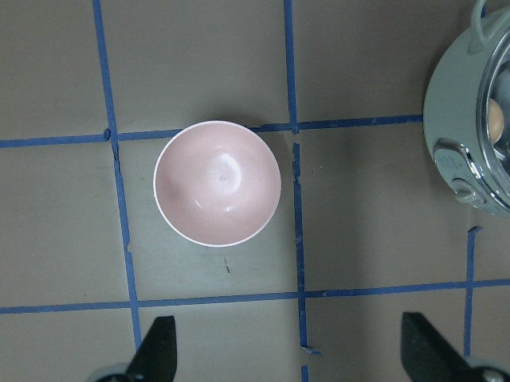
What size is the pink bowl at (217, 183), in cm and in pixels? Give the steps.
Real size ≈ 15.0 cm
Opposite edges: (153, 183), (280, 183)
Size in pixels = 280 - 153 = 127 px
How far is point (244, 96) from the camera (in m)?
0.478
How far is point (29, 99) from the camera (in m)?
0.477
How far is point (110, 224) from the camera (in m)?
0.505
